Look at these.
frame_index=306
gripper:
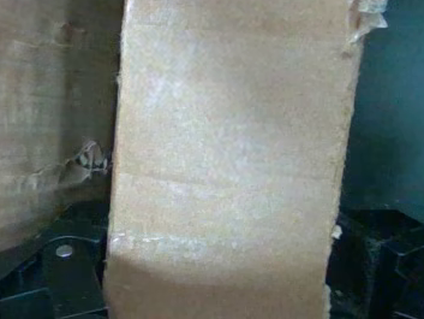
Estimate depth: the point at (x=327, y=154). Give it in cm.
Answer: 12.1 cm.
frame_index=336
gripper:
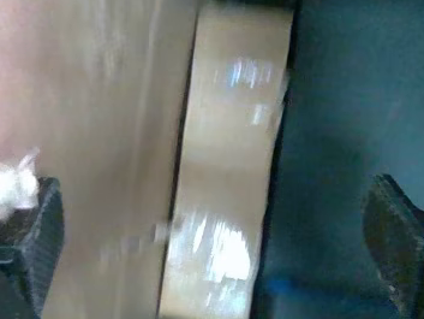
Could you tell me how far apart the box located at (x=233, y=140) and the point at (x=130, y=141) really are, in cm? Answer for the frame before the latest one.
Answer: My estimate is 2.4 cm.
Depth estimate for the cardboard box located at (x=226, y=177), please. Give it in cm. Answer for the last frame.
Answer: Estimated at 30.0 cm.
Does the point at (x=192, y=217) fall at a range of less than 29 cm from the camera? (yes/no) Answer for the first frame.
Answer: Yes
